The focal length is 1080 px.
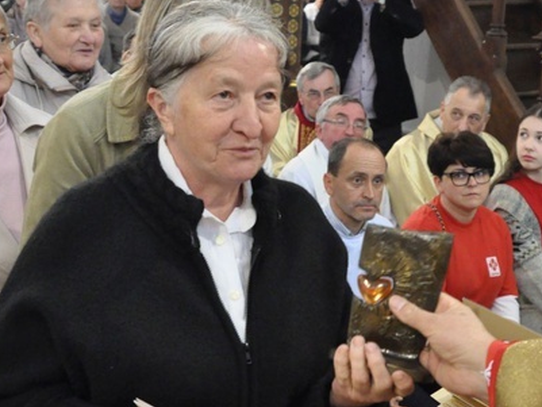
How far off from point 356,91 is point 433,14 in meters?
0.71

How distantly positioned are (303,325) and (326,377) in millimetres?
107

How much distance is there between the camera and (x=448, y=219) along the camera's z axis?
13.2ft

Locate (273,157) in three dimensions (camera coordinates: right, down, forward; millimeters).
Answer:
(14, -228, 5377)

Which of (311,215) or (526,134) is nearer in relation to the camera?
(311,215)

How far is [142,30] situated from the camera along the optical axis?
258 centimetres

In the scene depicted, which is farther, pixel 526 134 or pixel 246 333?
pixel 526 134

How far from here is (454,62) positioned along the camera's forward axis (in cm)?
690

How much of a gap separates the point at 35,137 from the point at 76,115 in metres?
0.73

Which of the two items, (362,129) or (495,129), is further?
(495,129)

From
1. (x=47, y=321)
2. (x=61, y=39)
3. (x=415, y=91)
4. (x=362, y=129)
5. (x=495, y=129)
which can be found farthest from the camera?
(x=415, y=91)

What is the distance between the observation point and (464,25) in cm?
682

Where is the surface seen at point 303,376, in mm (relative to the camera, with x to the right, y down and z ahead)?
(61, 323, 2013)

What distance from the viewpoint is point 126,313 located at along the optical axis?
1904 millimetres

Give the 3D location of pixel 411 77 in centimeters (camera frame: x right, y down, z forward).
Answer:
(113, -101, 873)

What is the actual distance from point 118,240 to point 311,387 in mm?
455

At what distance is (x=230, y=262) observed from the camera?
2025 mm

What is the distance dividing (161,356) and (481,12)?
5707 millimetres

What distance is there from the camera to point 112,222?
1.96 m

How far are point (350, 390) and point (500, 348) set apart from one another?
415mm

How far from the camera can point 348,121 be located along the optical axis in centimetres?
485

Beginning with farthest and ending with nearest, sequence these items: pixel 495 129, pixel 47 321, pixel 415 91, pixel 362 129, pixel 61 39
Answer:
pixel 415 91, pixel 495 129, pixel 362 129, pixel 61 39, pixel 47 321

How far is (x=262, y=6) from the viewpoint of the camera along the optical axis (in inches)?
96.5
